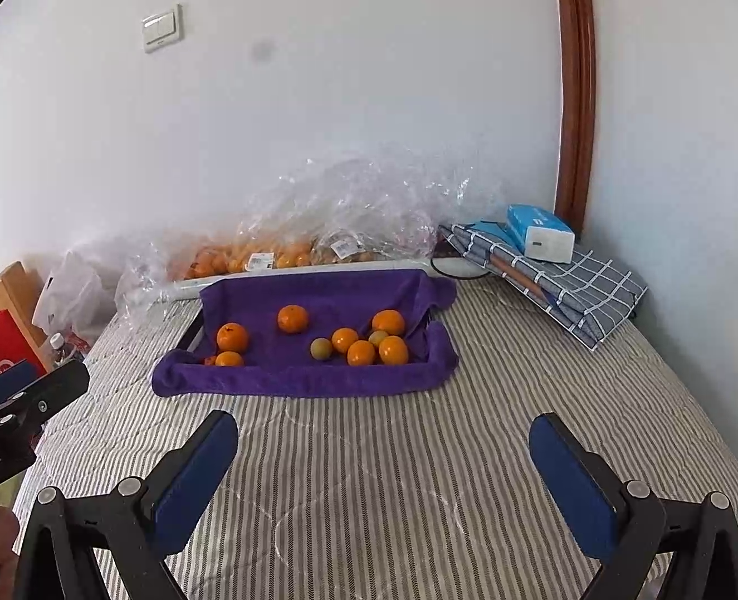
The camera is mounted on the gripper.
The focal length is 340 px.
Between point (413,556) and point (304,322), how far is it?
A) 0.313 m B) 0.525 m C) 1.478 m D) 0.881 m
A) 0.313 m
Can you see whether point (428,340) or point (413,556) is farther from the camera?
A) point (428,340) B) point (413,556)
A) point (428,340)
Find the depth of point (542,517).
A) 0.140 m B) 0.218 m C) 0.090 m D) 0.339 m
B) 0.218 m
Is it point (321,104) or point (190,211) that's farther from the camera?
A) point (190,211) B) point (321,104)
A) point (190,211)
